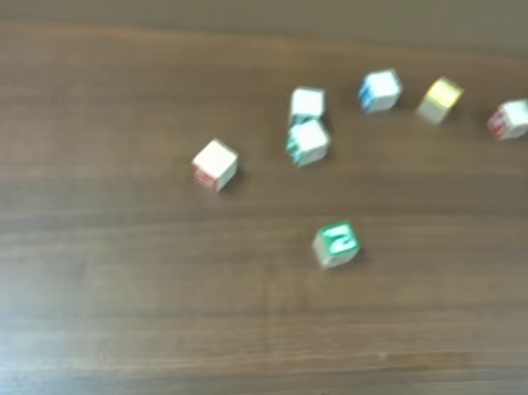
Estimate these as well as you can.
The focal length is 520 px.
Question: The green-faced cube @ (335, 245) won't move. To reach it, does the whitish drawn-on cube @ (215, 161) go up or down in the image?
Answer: down

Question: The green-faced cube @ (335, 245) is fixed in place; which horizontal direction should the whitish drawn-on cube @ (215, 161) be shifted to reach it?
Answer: right

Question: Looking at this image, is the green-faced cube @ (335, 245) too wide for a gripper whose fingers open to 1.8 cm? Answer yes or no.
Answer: Yes.

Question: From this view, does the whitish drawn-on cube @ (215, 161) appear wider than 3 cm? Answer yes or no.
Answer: Yes.

